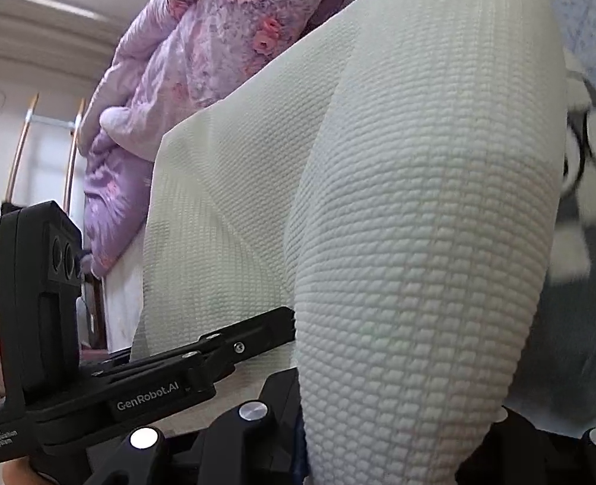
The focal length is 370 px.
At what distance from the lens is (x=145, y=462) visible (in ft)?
0.208

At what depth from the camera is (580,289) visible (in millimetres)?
211

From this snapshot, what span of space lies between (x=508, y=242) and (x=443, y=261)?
0.013 meters

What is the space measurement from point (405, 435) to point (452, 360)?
0.65 inches

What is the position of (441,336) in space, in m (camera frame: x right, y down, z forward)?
(0.025, 0.017, 0.060)

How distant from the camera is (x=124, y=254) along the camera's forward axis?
3.828 ft

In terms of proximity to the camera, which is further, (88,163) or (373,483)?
(88,163)

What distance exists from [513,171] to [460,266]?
0.071 ft

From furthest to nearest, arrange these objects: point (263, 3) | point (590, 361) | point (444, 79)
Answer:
point (263, 3) → point (590, 361) → point (444, 79)

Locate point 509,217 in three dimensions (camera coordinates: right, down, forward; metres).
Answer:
(0.039, -0.005, 0.060)

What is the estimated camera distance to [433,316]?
0.201 ft

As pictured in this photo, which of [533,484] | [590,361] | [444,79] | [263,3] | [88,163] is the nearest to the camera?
[533,484]

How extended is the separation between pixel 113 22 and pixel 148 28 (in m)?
2.161

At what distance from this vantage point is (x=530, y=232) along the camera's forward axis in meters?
0.060

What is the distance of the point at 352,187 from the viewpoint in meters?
0.077

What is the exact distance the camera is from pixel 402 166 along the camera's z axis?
0.069 metres

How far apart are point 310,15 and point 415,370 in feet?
2.088

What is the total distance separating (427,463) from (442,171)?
56 mm

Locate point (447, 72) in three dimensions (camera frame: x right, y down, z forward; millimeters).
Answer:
(31, -38, 69)

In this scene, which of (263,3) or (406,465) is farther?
(263,3)

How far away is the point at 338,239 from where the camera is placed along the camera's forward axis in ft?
0.258

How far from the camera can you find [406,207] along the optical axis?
67mm

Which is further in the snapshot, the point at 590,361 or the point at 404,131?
the point at 590,361
